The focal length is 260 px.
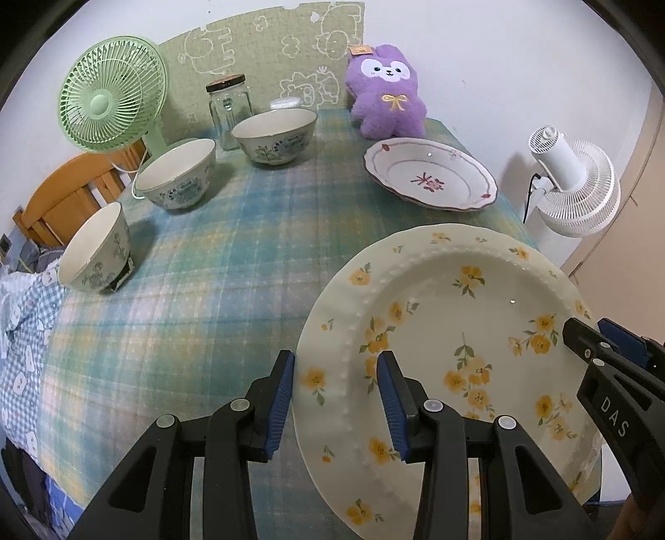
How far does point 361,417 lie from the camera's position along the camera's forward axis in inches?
4.20

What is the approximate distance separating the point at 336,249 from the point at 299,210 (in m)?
0.076

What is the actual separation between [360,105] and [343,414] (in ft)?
1.500

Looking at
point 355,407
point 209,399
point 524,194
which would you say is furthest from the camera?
point 524,194

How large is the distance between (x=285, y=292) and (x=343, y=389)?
13.4 cm

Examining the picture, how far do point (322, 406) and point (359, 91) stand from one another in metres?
0.477

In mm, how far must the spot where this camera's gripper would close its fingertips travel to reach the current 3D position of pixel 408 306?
54

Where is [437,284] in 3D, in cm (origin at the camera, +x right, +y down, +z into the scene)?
(6.4, -0.3, 15.3)

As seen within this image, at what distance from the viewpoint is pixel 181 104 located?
39.2 centimetres

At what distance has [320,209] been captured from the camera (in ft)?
0.933

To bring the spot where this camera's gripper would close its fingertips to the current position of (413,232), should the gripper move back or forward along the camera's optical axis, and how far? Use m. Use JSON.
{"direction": "forward", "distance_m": 0.027}

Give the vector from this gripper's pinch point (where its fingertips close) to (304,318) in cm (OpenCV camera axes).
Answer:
(-2.6, -1.1, 8.0)

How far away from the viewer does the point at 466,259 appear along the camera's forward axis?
149 millimetres

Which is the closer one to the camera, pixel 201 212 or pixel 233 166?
pixel 201 212

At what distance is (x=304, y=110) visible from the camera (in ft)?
1.057

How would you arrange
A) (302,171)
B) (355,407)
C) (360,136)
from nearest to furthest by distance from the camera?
(355,407) → (302,171) → (360,136)

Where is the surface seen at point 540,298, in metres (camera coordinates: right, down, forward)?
(0.139, 0.006, 0.133)

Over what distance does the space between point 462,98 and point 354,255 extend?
530mm

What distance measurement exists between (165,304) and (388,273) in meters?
0.223

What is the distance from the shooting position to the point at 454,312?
14.9cm

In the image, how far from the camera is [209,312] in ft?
0.710

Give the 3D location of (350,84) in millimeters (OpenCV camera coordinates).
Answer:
(28, -374, 355)

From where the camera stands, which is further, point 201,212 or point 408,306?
point 201,212

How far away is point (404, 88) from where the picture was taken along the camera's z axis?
328mm

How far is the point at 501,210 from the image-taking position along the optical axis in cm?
28.2

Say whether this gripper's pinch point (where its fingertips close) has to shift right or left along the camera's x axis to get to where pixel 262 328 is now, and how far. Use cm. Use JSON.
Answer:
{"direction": "left", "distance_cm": 6.1}

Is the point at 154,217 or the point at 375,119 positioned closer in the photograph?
the point at 154,217
